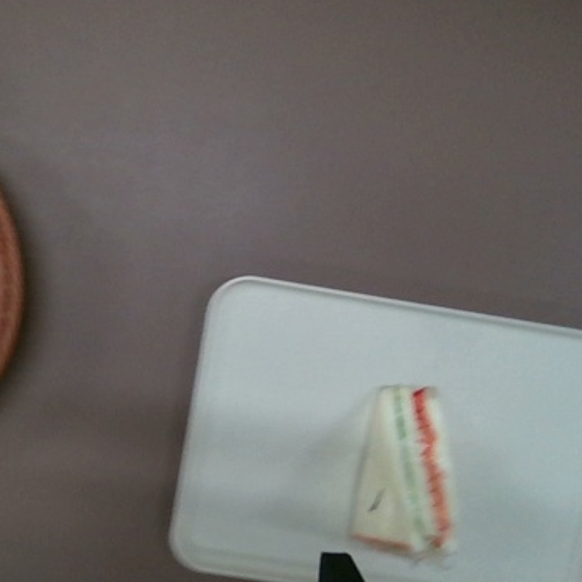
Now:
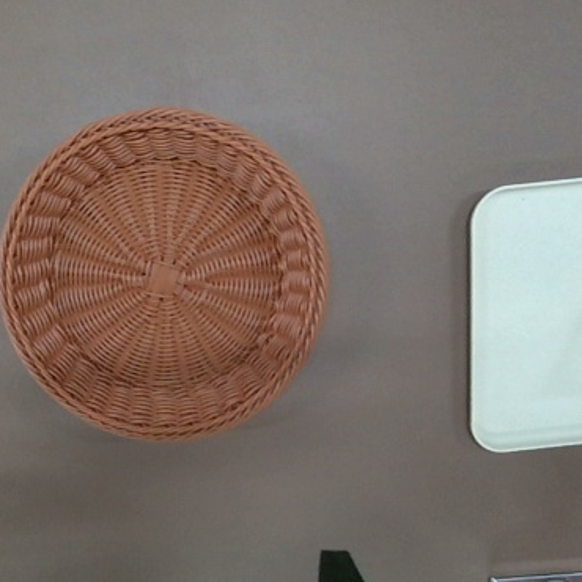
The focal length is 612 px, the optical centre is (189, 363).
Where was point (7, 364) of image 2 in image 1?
out of view
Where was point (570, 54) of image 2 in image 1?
[347, 158]
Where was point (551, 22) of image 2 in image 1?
[332, 121]
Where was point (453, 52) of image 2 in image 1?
[226, 122]
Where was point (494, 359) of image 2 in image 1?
[214, 464]
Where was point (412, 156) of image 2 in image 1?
[163, 219]
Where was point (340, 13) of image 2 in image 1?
[114, 50]
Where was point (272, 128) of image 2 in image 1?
[19, 149]
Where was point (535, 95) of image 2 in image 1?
[305, 190]
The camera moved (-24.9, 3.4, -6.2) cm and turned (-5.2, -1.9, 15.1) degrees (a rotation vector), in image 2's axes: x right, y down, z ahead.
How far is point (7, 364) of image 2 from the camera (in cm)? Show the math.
Match in image 1: out of view, so can't triangulate
Depth by eye ≈ 61.3 cm
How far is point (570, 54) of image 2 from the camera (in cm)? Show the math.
Match in image 1: (347, 158)
Lens distortion: small
Without the rotation = (347, 158) rotated by (5.2, 1.9, -15.1) degrees = (306, 54)
Shift in x = 306 − 570 = -264 px
Pixels from centre = 306 − 189 = 117 px
Depth = (focal length × move right − pixels from centre × move ahead) / shift = (612 × (-24.9) − 117 × (-6.2)) / (-264) = (-15238.8 − (-725.4)) / (-264) = -14513.4 / (-264) = 55.0 cm
